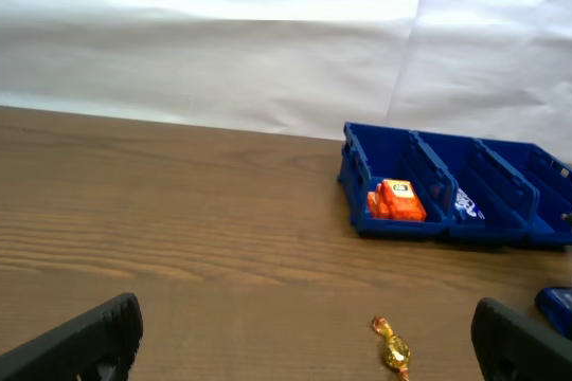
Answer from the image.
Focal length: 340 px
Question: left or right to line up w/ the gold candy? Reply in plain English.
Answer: I'm going with right.

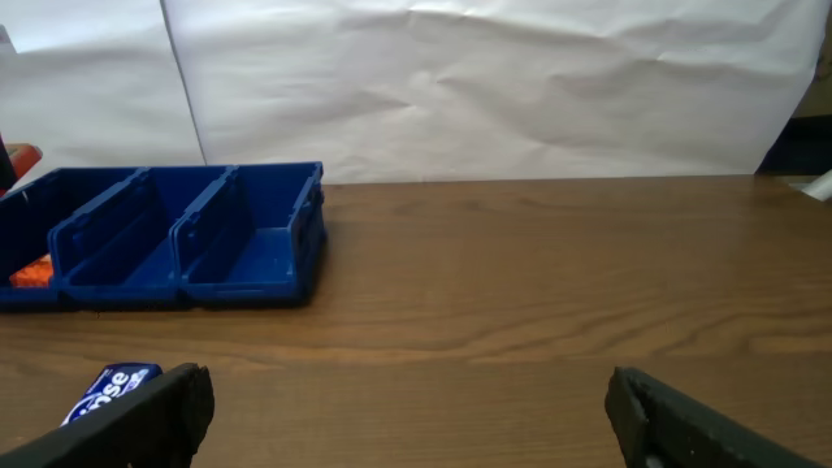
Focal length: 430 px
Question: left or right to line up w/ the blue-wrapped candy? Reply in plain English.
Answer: I'm going with left.

